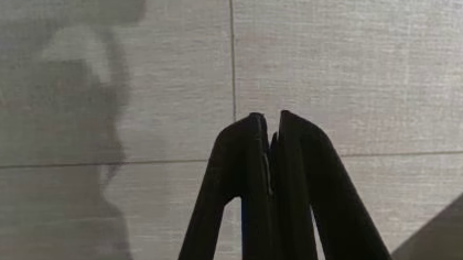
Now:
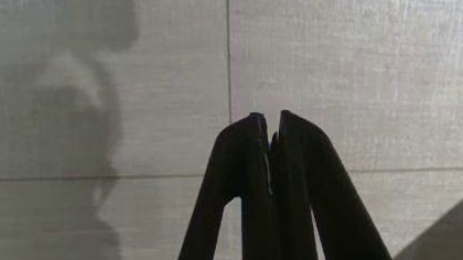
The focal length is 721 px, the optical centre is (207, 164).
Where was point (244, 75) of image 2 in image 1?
[248, 57]
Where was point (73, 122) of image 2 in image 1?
[71, 108]
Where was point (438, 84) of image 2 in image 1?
[451, 64]
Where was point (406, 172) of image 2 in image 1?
[417, 155]
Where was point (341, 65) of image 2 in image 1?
[349, 46]
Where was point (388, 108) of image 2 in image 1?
[399, 90]
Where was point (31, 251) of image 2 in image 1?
[31, 239]
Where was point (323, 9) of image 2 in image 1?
out of view
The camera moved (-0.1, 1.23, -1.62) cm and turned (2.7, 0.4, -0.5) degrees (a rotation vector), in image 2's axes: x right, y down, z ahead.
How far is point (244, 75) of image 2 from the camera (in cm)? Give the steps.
Match in image 1: (248, 57)
Lens distortion: small
Without the rotation = (248, 57) rotated by (-2.7, -0.4, 0.5) degrees = (244, 92)
Shift in y = 92 - 75 = 17 px
Pixels from centre = 92 - 164 = -72 px
Depth = (focal length · move down - pixels from centre · move ahead) / shift = (721 · 1.23 - (-72) · (-1.62)) / 17 = (886.83 - 116.64) / 17 = 770.19 / 17 = 45.3 cm
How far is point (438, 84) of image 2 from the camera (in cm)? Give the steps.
Match in image 1: (451, 64)
Lens distortion: small
Without the rotation = (451, 64) rotated by (-2.7, -0.4, 0.5) degrees = (445, 101)
Shift in y = 101 - 84 = 17 px
Pixels from centre = 101 - 164 = -63 px
Depth = (focal length · move down - pixels from centre · move ahead) / shift = (721 · 1.23 - (-63) · (-1.62)) / 17 = (886.83 - 102.06) / 17 = 784.77 / 17 = 46.2 cm
